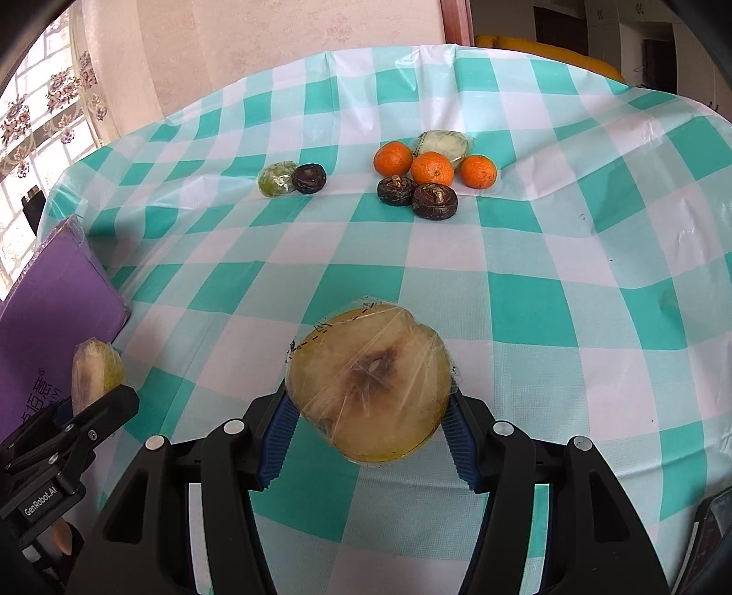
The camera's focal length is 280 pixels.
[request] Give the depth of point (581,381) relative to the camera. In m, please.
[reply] About 0.117 meters.
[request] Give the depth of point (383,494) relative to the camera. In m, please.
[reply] About 0.102 meters.
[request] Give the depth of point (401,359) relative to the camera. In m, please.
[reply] About 0.101 meters.
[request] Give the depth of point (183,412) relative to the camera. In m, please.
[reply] About 0.138 meters.
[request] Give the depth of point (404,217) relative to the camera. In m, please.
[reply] About 0.237 meters.
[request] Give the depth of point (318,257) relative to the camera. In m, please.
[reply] About 0.214 meters.
